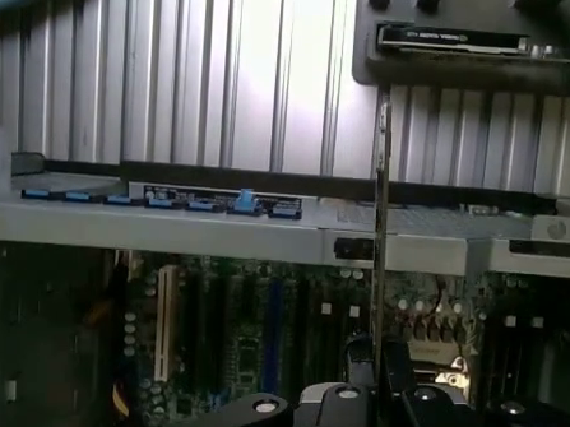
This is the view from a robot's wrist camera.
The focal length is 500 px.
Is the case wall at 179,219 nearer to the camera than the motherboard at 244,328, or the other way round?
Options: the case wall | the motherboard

the case wall

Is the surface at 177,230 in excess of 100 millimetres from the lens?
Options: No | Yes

Yes

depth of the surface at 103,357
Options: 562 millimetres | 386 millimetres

386 millimetres

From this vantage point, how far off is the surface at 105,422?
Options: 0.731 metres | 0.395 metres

0.395 metres

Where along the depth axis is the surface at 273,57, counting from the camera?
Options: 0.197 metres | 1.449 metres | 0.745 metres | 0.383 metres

0.383 metres

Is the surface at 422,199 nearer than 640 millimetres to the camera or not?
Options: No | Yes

Yes

